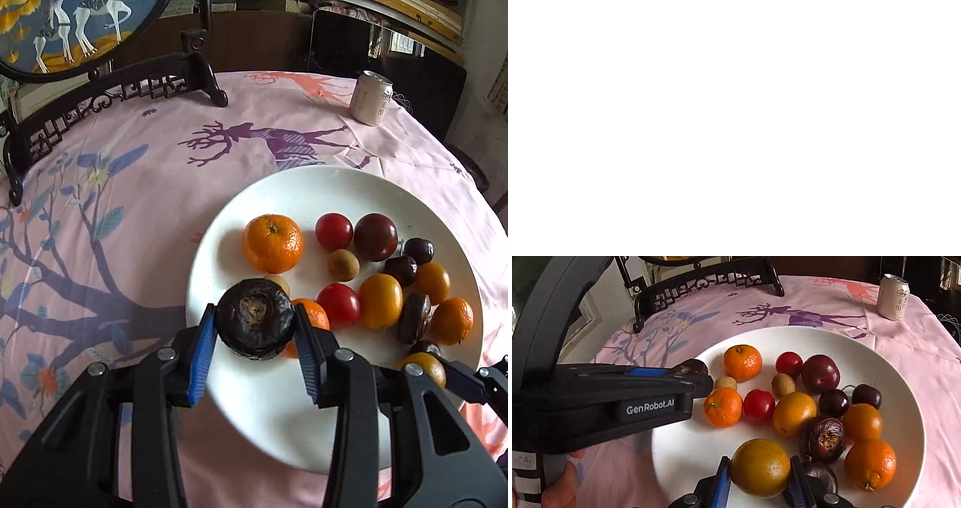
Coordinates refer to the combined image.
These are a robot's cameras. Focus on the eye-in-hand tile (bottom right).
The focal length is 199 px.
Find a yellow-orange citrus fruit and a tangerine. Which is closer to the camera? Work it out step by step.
Yellow-orange citrus fruit: at (761, 466), depth ≈ 10.1 cm
Tangerine: at (742, 361), depth ≈ 20.5 cm
Comparison: 10.1 < 20.5
Closer to the camera: yellow-orange citrus fruit
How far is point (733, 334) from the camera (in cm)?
29.6
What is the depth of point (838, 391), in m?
0.170
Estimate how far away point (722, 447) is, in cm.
18.0
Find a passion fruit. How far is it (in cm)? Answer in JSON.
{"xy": [690, 367], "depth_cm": 17.2}
